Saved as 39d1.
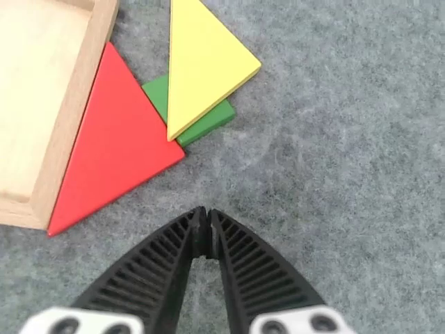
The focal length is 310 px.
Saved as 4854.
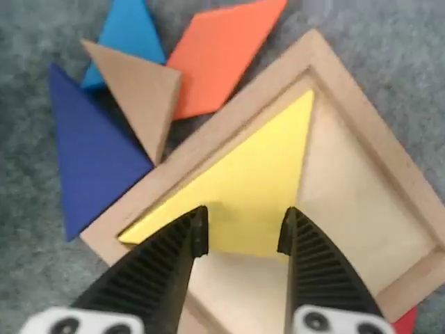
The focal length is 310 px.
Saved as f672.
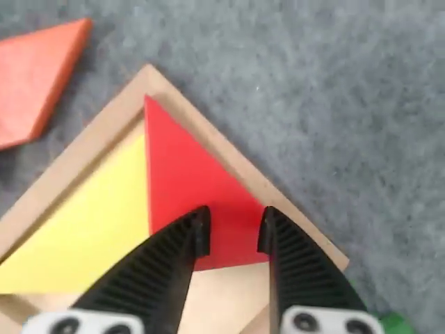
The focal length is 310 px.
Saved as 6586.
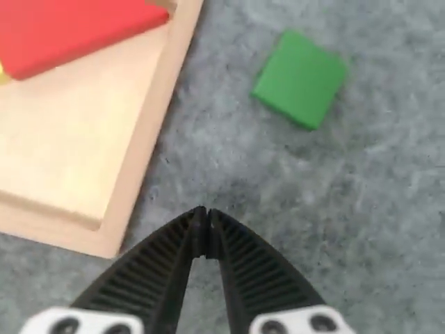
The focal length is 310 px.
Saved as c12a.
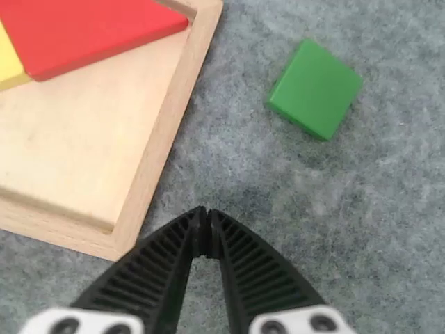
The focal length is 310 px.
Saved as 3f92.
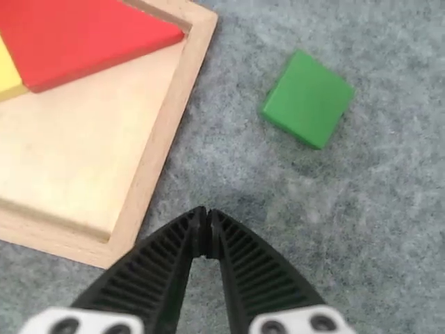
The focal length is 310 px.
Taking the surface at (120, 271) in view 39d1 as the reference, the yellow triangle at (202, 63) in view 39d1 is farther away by 77 mm.
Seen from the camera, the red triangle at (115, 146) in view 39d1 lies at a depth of 146 mm.
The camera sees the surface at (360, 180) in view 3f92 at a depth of 166 mm.
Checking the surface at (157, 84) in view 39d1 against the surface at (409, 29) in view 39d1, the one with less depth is the surface at (157, 84) in view 39d1.
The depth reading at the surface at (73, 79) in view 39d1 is 151 mm.
